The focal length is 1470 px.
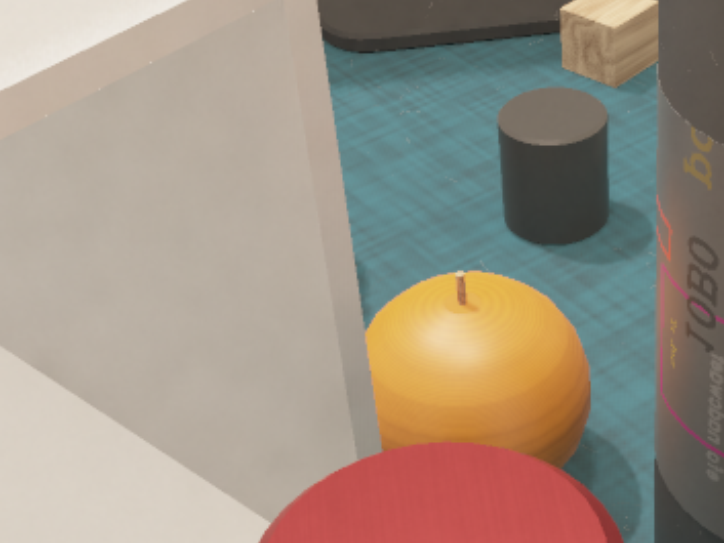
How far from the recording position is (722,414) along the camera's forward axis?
1.117 feet

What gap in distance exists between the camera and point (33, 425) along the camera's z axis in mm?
480

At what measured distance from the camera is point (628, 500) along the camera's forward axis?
17.03 inches

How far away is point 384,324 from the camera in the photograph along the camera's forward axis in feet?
1.373

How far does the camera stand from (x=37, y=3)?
28.8 cm

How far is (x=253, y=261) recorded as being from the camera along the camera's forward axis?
362 millimetres
